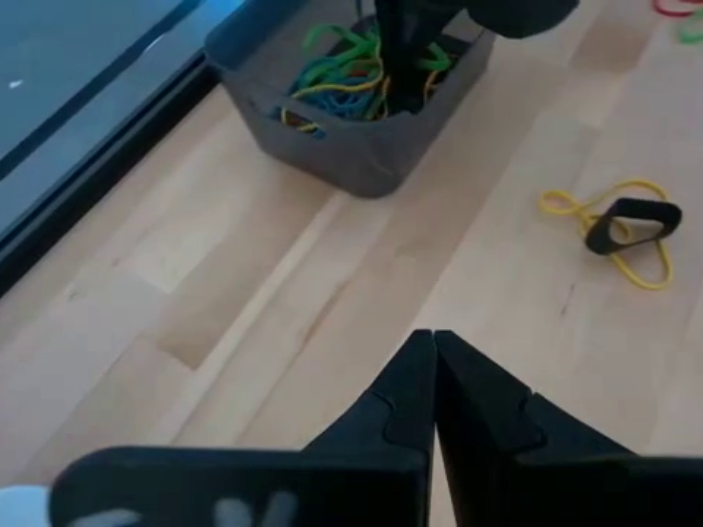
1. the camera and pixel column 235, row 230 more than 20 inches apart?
Nope.
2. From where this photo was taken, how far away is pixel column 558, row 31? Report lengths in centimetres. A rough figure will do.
39
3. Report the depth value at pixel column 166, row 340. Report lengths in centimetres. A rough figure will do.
29
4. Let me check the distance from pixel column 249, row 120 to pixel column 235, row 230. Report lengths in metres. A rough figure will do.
0.08
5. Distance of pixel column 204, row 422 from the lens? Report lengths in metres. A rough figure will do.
0.27
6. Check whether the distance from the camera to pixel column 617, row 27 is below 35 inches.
Yep.
